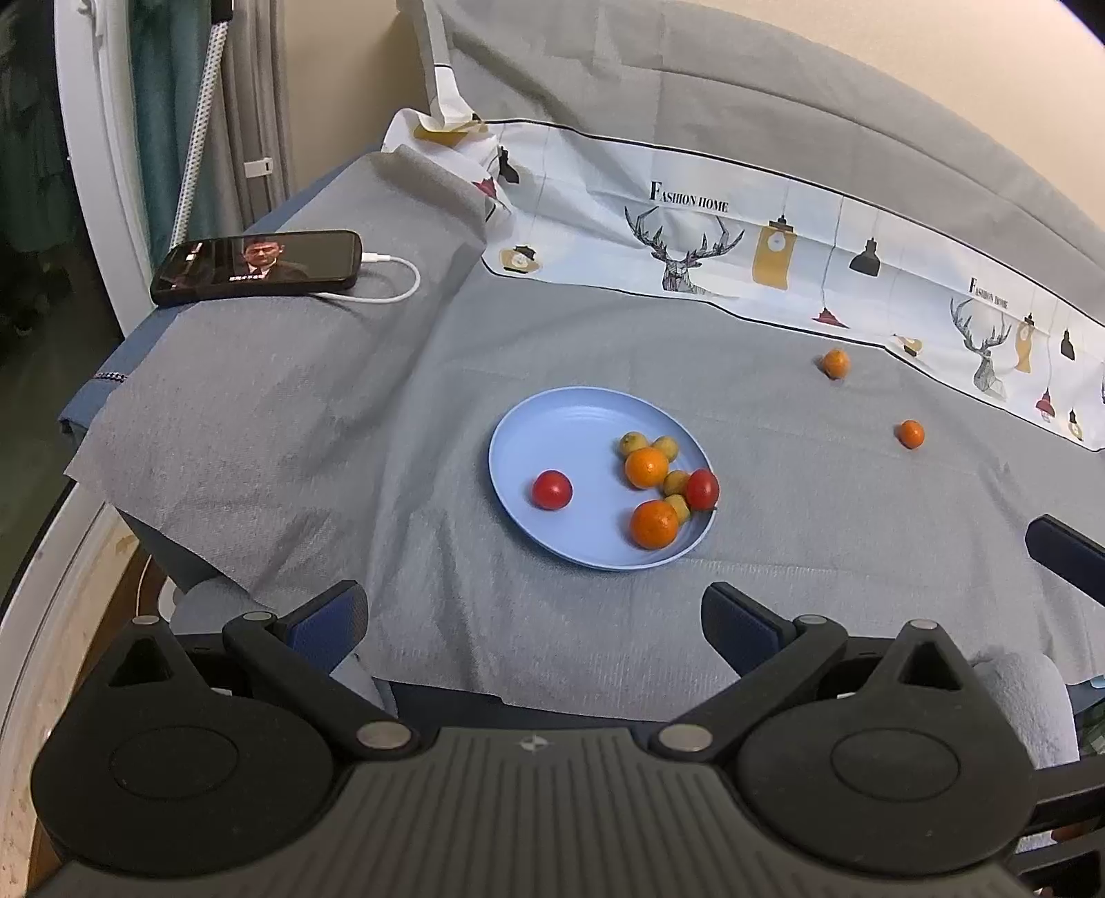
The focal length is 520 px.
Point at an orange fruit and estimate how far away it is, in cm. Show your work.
Location: (654, 525)
Opposite edges: (630, 524), (679, 524)
Size in pixels = 679 - 630 = 49 px
Actual size ≈ 3.9 cm
Distance = focal length × actual size / size in pixels = 520 × 3.9 / 49 = 41.4 cm
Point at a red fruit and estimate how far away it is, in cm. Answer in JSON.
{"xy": [550, 490], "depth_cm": 40.7}
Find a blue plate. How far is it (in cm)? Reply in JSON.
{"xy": [570, 432], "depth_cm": 47.4}
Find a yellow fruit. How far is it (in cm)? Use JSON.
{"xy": [677, 481], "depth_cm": 42.9}
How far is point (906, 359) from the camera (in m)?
0.630
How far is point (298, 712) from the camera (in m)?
0.065
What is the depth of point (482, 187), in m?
0.597
